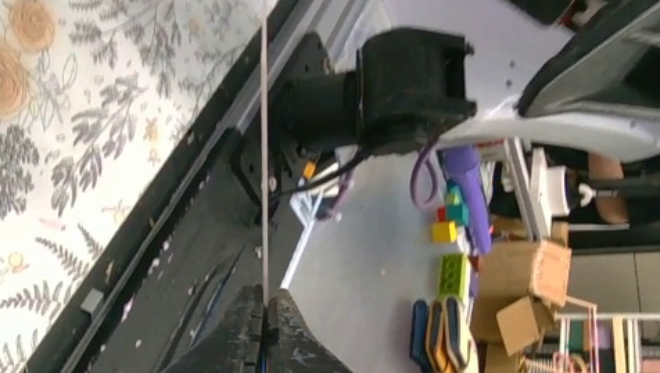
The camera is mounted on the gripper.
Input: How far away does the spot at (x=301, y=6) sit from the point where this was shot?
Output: 580mm
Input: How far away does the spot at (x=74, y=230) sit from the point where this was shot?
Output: 313mm
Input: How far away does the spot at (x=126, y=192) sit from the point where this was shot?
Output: 350mm
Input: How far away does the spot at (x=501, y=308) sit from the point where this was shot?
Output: 3224mm
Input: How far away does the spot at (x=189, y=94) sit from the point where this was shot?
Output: 416mm
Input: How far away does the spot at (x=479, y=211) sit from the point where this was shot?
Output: 958mm
